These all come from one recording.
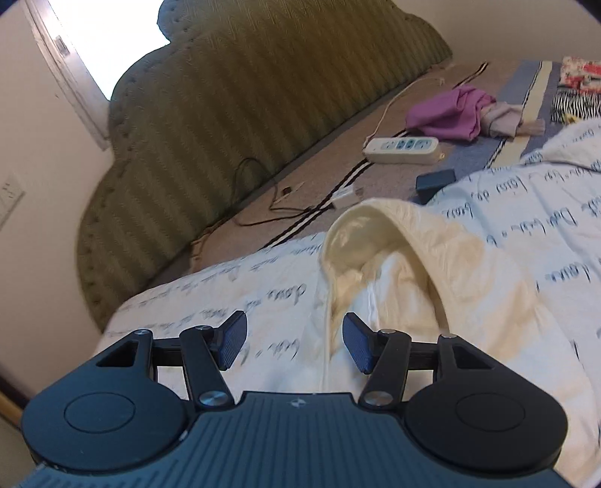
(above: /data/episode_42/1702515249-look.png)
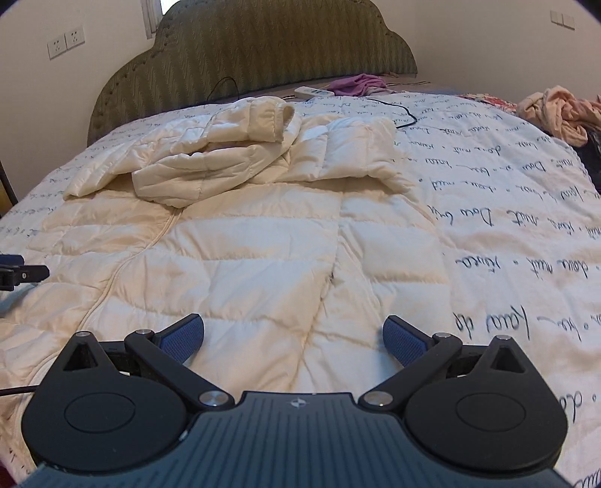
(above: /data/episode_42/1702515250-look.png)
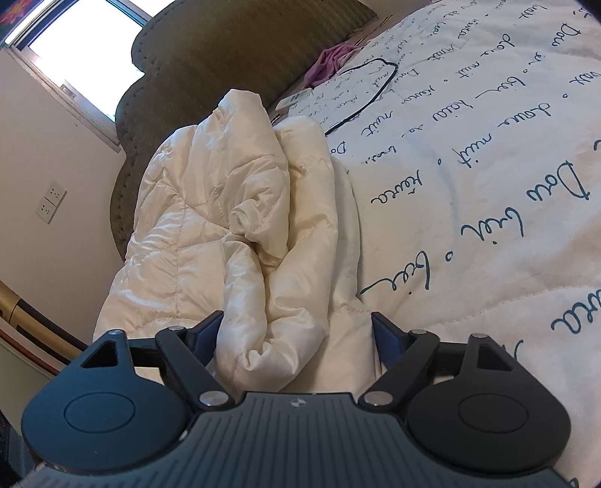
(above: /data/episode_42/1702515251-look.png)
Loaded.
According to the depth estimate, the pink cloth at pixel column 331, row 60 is 737mm from the camera.
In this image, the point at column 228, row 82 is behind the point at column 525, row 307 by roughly 1001mm.
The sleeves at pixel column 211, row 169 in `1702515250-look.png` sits 283mm from the camera.
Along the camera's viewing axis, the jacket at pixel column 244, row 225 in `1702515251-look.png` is 146mm out.
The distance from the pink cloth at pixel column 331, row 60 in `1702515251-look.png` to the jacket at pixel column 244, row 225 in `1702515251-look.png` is 851mm.
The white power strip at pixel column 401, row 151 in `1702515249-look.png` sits 510mm from the camera.
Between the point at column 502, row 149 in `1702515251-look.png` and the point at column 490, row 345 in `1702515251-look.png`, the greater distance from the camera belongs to the point at column 502, row 149 in `1702515251-look.png`.
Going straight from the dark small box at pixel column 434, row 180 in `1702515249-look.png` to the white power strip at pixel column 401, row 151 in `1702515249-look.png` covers 162mm.
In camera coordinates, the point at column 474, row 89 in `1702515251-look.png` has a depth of 187mm.
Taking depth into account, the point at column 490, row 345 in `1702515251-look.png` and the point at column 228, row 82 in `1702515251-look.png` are 1352mm apart.
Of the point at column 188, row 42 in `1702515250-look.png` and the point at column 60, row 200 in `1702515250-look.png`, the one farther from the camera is the point at column 188, row 42 in `1702515250-look.png`.
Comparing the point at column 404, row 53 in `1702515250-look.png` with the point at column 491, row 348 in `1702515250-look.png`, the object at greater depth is the point at column 404, row 53 in `1702515250-look.png`.
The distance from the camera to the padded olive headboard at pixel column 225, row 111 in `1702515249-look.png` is 720mm.
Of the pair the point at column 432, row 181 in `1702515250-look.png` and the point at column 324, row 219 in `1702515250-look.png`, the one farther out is the point at column 432, row 181 in `1702515250-look.png`.
